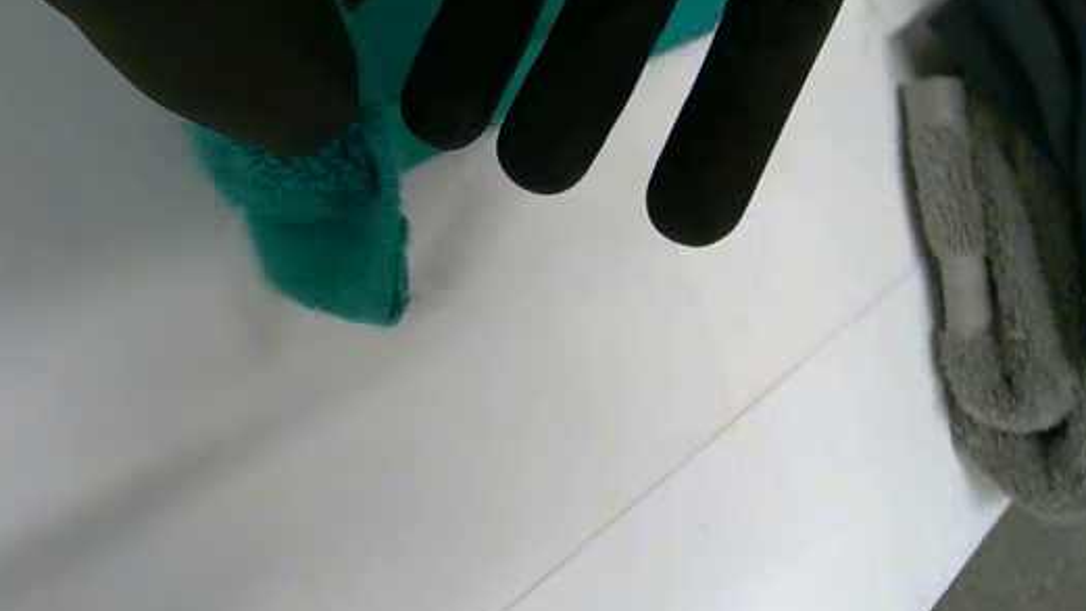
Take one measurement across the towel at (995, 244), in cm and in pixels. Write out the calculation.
Actual size ≈ 18.6 cm
Edge pixels: (958, 80), (1057, 516)
Size in pixels = √((1057 − 958)² + (516 − 80)²) = 447 px
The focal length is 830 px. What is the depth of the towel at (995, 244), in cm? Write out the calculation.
Depth = focal length × actual size / size in pixels = 830 × 18.6 / 447 = 34.5 cm
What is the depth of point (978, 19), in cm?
34.4
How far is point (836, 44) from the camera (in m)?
0.325
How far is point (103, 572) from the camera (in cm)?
16.9
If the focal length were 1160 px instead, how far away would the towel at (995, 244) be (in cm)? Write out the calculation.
Depth = focal length × actual size / size in pixels = 1160 × 18.6 / 447 = 48.3 cm
